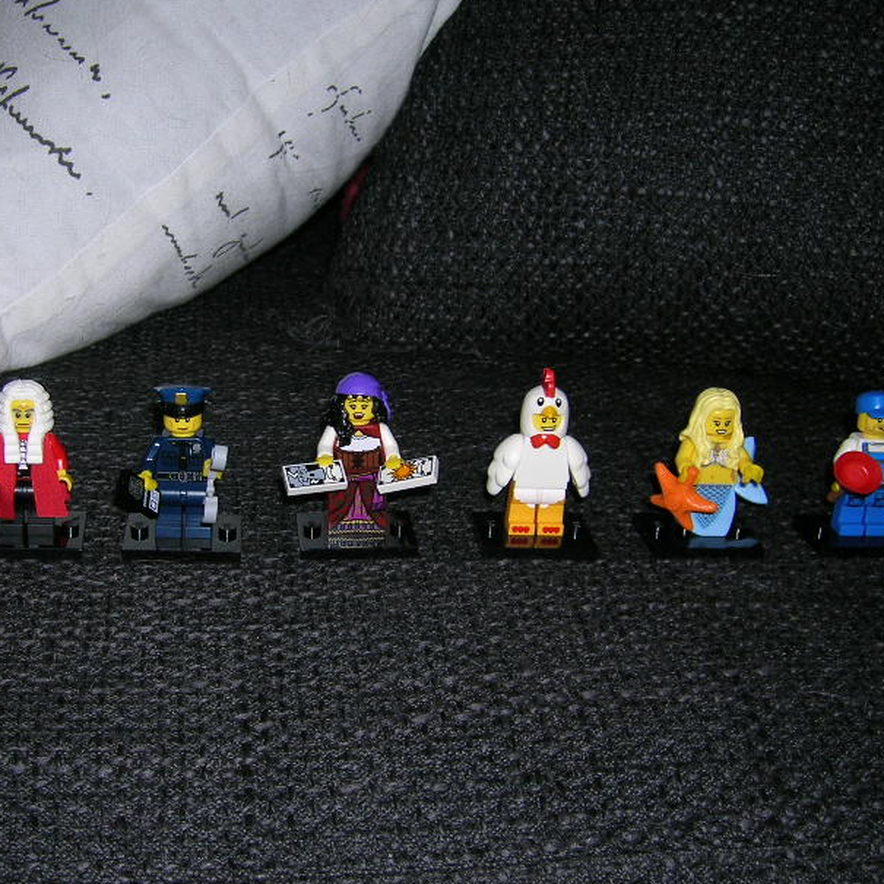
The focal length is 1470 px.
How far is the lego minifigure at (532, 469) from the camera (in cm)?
40.3
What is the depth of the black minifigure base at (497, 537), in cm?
41.2
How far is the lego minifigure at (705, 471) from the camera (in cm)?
40.9
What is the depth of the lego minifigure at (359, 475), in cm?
39.8
